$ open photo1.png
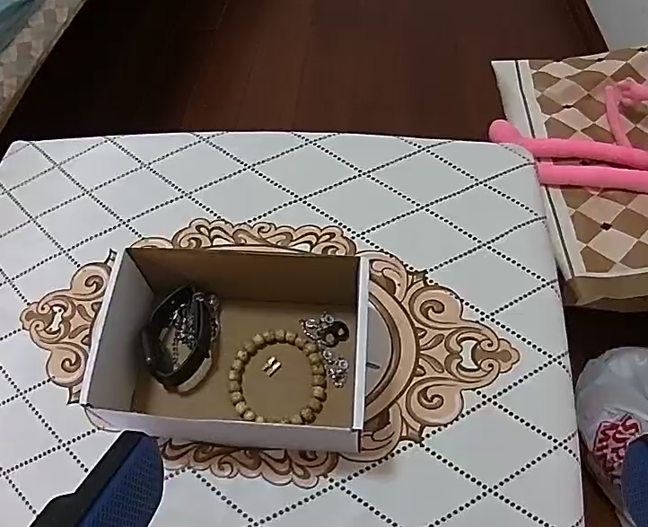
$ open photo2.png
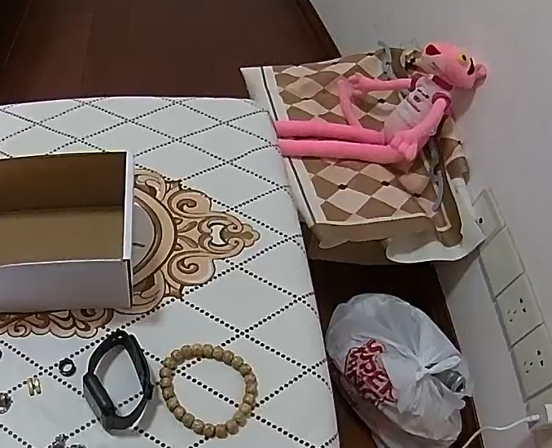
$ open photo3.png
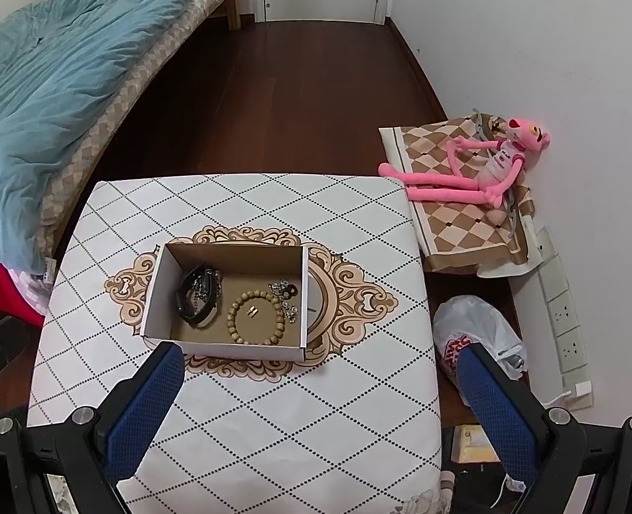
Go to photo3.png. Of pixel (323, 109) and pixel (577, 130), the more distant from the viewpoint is pixel (323, 109).
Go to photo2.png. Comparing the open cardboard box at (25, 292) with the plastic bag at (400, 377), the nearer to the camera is the open cardboard box.
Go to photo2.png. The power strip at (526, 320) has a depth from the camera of 71.7 cm.
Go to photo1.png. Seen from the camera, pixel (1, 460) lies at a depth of 37.7 cm.
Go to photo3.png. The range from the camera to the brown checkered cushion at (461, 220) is 77.0 cm.
